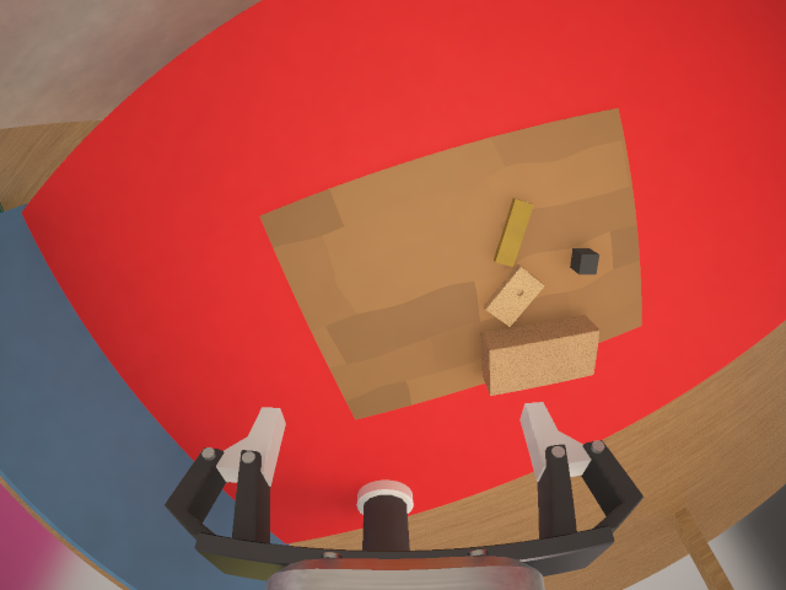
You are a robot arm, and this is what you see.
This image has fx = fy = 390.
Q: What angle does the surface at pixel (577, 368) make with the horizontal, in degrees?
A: 0°
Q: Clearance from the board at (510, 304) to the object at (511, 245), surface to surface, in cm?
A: 0.6 centimetres
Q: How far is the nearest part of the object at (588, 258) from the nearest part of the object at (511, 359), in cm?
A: 6.3 centimetres
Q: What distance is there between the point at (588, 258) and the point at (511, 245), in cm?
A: 9.2 centimetres
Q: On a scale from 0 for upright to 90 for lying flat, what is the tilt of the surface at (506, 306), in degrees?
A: 90°
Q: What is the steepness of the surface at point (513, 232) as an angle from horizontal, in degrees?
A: 0°
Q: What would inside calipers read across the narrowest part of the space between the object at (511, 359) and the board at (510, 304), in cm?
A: 0.6 centimetres
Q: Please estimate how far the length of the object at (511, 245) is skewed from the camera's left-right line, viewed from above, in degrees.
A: 76°
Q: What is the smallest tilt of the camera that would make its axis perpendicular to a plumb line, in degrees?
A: 67°
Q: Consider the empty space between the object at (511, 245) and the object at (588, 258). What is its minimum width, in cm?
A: 6.8 centimetres
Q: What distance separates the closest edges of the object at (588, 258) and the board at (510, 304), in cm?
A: 4.0 centimetres
